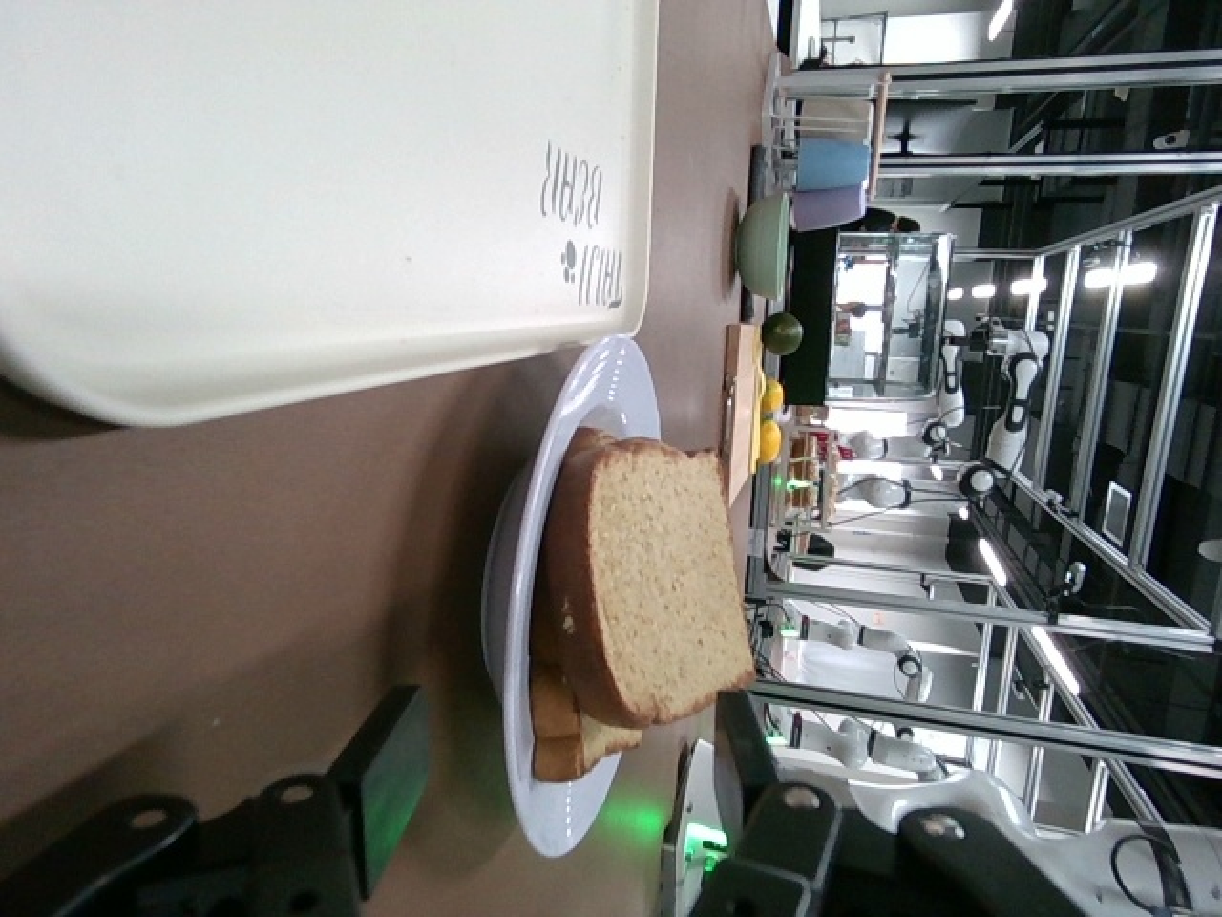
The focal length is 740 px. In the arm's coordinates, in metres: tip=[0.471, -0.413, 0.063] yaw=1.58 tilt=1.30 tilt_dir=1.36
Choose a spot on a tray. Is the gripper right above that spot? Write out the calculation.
Tray: at (273, 201)
Going straight down, the gripper lands at: (306, 699)
Offset right in the picture ≈ 0.011 m (as if seen from straight overhead; perspective puts the point's pixel left of the landing spot)
Offset up in the picture ≈ 0.117 m
Picture right, in the arm's axes = (cos(yaw), sin(yaw)) = (cos(1.58), sin(1.58)) = (-0.009, 1.000)
Picture up, in the arm's axes = (-sin(yaw), cos(yaw)) = (-1.000, -0.009)
Move = offset right × picture right + offset up × picture up = 0.011 × (-0.009, 1.000) + 0.117 × (-1.000, -0.009) = (-0.117, 0.010) m
New position = tip + move = (0.471, -0.413) + (-0.117, 0.010) = (0.354, -0.403) m
Length of the move = √((-0.117)² + 0.010²) = 0.117 m
Lined up (within 0.02 m)? 0.117 ≥ 0.02, so no
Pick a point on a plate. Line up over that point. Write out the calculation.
Plate: at (608, 392)
Going straight down, the gripper lands at: (306, 699)
Offset right in the picture ≈ 0.177 m
Offset up in the picture ≈ 0.042 m
Picture right, in the arm's axes = (cos(yaw), sin(yaw)) = (cos(1.58), sin(1.58)) = (-0.009, 1.000)
Picture up, in the arm's axes = (-sin(yaw), cos(yaw)) = (-1.000, -0.009)
Move = offset right × picture right + offset up × picture up = 0.177 × (-0.009, 1.000) + 0.042 × (-1.000, -0.009) = (-0.044, 0.177) m
New position = tip + move = (0.471, -0.413) + (-0.044, 0.177) = (0.427, -0.236) m
Length of the move = √((-0.044)² + 0.177²) = 0.182 m
Lined up already (within 0.02 m)? 0.182 ≥ 0.02, so no
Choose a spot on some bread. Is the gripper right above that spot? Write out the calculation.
Bread: at (638, 554)
Going straight down, the gripper lands at: (306, 699)
Offset right in the picture ≈ 0.117 m
Offset up in the picture ≈ -0.006 m (as if seen from straight overhead; perspective puts the point's pixel above the landing spot)
Picture right, in the arm's axes = (cos(yaw), sin(yaw)) = (cos(1.58), sin(1.58)) = (-0.009, 1.000)
Picture up, in the arm's axes = (-sin(yaw), cos(yaw)) = (-1.000, -0.009)
Move = offset right × picture right + offset up × picture up = 0.117 × (-0.009, 1.000) + (-0.006) × (-1.000, -0.009) = (0.005, 0.117) m
New position = tip + move = (0.471, -0.413) + (0.005, 0.117) = (0.476, -0.296) m
Length of the move = √(0.005² + 0.117²) = 0.117 m
Lined up (within 0.02 m)? 0.117 ≥ 0.02, so no
